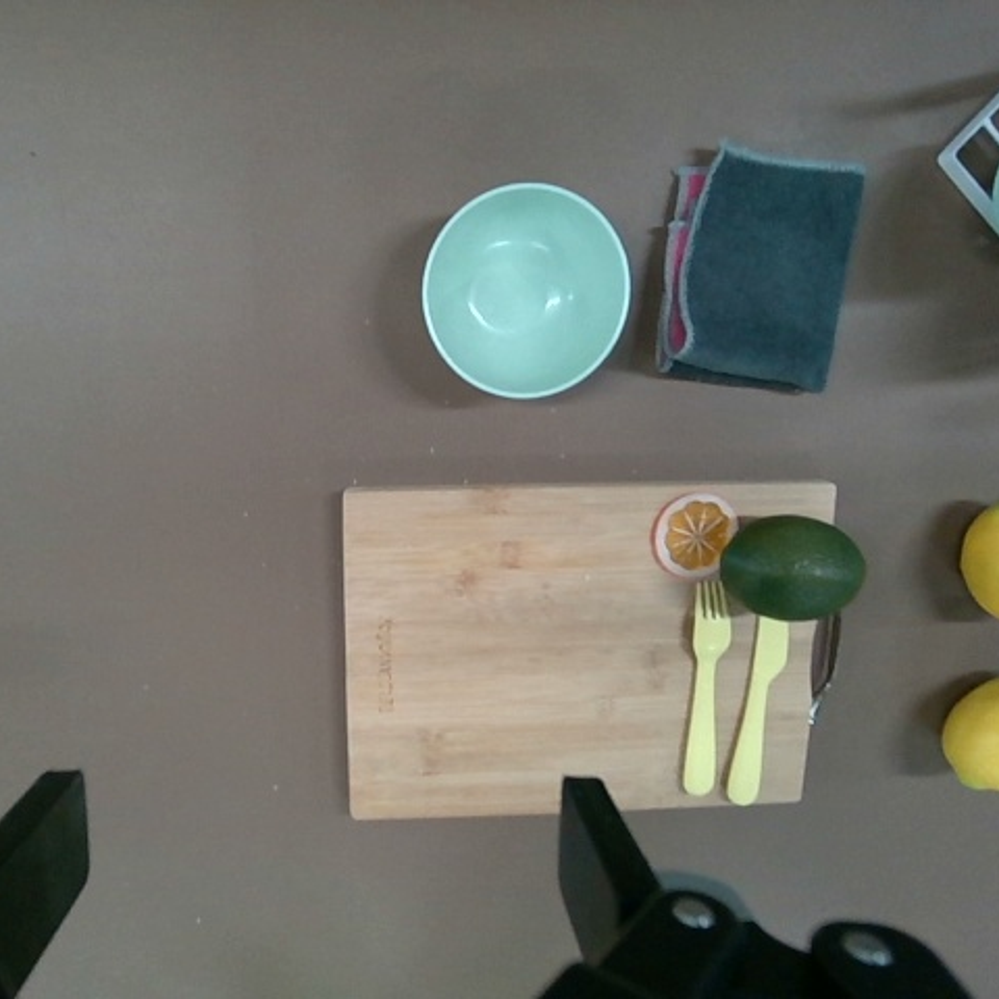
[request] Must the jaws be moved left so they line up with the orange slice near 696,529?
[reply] no
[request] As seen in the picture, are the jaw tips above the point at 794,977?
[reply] yes
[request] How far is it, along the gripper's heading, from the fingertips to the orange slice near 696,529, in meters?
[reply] approx. 0.366 meters
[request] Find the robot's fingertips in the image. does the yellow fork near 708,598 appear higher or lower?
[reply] higher
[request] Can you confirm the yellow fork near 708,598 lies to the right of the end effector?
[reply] yes
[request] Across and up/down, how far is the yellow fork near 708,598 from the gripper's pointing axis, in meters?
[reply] right: 0.232 meters; down: 0.048 meters
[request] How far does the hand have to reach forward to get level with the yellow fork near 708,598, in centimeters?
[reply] approx. 36.9 centimeters
